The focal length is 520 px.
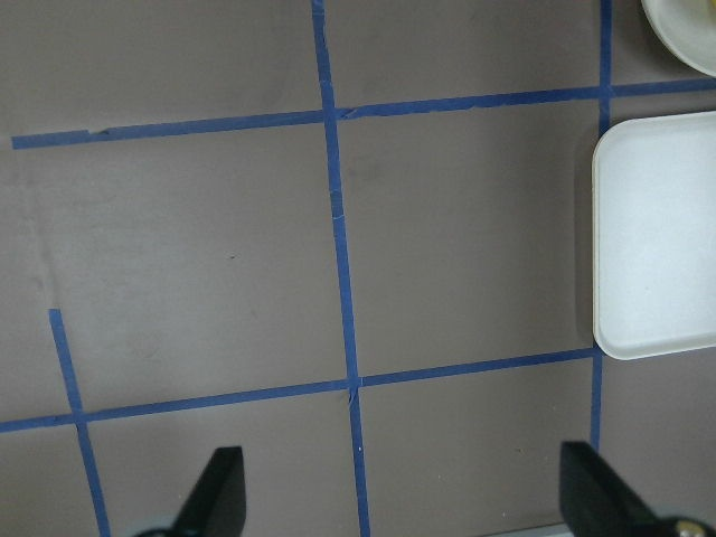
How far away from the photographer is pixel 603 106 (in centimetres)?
44.7

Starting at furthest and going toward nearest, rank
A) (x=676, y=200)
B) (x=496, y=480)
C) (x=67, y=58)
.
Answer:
(x=496, y=480) > (x=676, y=200) > (x=67, y=58)

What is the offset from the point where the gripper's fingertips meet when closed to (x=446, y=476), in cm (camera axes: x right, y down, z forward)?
(7.4, 14.8, 35.6)

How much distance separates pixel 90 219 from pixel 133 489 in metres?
0.253

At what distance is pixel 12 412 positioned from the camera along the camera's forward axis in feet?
1.488

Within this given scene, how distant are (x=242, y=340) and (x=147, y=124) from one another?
0.195 meters

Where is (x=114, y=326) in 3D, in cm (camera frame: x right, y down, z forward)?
(-21.0, 4.9, 44.5)

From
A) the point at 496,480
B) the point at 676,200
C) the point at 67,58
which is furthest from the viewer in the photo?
the point at 496,480

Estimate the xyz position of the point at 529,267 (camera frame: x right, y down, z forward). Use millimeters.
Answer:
(154, -1, 474)

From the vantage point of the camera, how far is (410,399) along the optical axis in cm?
49.2

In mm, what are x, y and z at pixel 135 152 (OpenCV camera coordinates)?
(-179, -92, 414)

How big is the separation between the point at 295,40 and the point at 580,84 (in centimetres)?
24.0

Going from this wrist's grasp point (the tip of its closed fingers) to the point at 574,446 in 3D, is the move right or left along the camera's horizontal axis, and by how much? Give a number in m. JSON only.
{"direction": "right", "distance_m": 0.045}

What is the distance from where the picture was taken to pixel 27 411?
455 mm

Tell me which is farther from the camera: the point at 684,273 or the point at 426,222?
the point at 684,273

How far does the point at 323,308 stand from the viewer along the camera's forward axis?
0.462m

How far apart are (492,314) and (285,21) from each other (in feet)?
1.003

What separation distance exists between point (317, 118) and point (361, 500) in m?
0.364

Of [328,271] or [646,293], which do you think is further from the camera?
[646,293]

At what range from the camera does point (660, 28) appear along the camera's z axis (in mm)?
425

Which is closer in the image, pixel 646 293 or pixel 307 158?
pixel 307 158

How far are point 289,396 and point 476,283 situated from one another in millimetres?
199

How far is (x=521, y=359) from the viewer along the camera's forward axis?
49.5 cm

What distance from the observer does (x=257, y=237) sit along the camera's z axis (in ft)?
1.446

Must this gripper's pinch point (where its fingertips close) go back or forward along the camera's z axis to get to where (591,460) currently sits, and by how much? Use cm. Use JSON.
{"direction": "back", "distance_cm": 2.9}

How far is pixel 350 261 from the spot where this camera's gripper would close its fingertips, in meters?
0.302

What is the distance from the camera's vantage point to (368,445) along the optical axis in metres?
0.499
